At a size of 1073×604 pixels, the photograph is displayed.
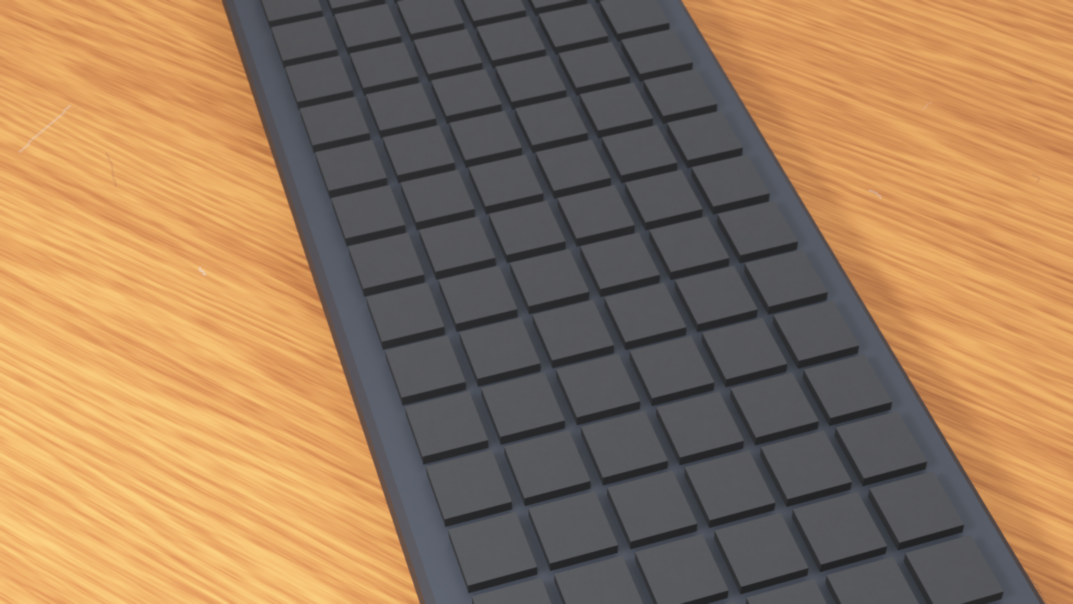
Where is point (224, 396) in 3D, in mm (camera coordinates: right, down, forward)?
(-79, 24, 473)

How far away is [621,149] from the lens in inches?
20.04

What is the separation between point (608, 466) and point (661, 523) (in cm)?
2.0

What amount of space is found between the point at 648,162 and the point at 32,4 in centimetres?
21.0

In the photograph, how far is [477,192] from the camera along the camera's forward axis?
1.641 ft

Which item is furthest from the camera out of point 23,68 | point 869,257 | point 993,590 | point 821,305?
point 23,68

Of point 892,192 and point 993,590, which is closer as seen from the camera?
point 993,590

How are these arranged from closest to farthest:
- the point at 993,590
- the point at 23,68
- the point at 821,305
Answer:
1. the point at 993,590
2. the point at 821,305
3. the point at 23,68

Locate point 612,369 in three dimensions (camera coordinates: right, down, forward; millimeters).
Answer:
(19, 16, 455)

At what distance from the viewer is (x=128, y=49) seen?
56.8cm

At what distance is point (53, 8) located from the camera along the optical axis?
0.582 m

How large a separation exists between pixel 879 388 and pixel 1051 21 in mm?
178

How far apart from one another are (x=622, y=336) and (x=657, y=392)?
0.79 inches

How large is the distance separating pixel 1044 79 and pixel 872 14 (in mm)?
56

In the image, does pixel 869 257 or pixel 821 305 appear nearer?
pixel 821 305

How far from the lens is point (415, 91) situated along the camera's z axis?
52.6cm

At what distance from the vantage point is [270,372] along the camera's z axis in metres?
0.478

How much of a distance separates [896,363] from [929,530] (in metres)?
0.053

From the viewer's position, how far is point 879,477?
1.420 feet

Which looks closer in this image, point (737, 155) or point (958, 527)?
point (958, 527)

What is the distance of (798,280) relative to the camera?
474mm

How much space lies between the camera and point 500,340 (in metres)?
0.462

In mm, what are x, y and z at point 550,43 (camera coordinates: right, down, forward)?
(4, -75, 544)
